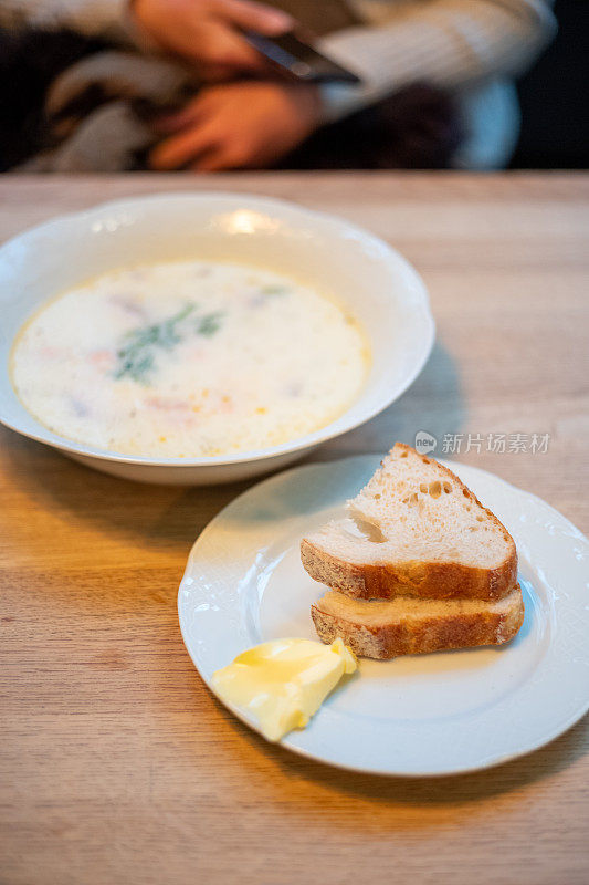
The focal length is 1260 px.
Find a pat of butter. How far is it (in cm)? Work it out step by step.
Location: (283, 682)
Edge pixels: (222, 699), (355, 659)
Size in the image = √((355 − 222)² + (699 − 659)²) = 139 px
Real size ≈ 5.7 cm
Distance = focal length × real size ÷ size in the image = 1260 × 5.7 ÷ 139 = 51.7 cm
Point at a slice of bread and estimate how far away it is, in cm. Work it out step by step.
Location: (413, 538)
Edge pixels: (305, 538), (513, 542)
Size in the image = √((513 − 305)² + (542 − 538)²) = 208 px
Real size ≈ 9.3 cm
Distance = focal length × real size ÷ size in the image = 1260 × 9.3 ÷ 208 = 56.3 cm
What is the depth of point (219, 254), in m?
0.796
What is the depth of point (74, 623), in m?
0.586
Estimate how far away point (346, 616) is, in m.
0.551
